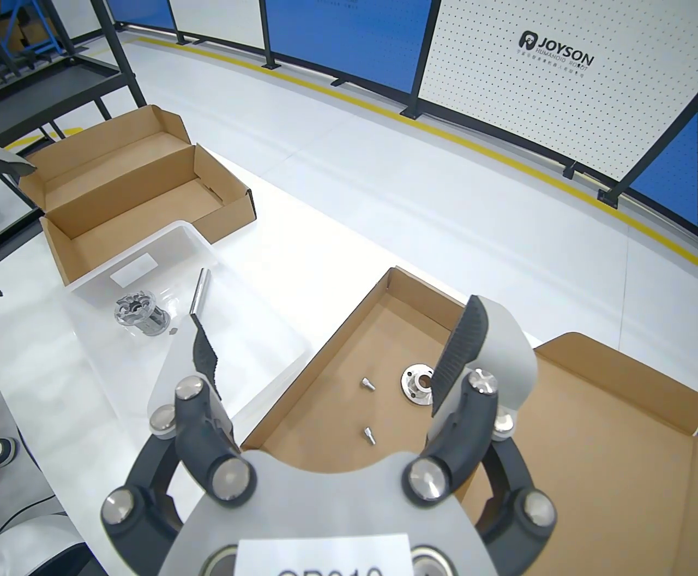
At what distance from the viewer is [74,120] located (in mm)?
1444

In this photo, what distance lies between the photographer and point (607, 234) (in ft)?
3.779

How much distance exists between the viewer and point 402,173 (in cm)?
130.2

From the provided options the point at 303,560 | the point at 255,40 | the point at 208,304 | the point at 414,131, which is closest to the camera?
the point at 303,560

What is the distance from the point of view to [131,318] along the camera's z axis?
1.140 ft

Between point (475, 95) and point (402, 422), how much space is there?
5.530 feet

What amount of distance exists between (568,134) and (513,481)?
1779mm

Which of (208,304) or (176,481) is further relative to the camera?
(208,304)

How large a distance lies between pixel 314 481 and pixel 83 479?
43.7cm

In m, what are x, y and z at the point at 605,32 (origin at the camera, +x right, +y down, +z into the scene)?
(1.073, -1.042, 0.933)

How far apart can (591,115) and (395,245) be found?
1.152 m

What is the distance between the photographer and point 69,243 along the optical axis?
45.0 cm

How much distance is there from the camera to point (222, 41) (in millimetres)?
1970

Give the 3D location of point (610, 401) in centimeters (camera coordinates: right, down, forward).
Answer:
(30.9, 14.2, 28.8)

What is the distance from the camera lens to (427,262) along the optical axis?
104.6 centimetres

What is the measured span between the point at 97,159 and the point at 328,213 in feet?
2.534

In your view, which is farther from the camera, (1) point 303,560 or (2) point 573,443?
(2) point 573,443

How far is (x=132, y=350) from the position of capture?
37.2 centimetres

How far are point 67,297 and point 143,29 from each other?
372.1 centimetres

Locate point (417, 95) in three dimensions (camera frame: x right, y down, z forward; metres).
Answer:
(0.409, -1.094, 1.496)

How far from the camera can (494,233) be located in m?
1.131

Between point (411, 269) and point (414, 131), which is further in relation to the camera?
point (414, 131)

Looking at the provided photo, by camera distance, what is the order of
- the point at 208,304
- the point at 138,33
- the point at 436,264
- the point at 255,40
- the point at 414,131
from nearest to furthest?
the point at 208,304 < the point at 436,264 < the point at 414,131 < the point at 255,40 < the point at 138,33
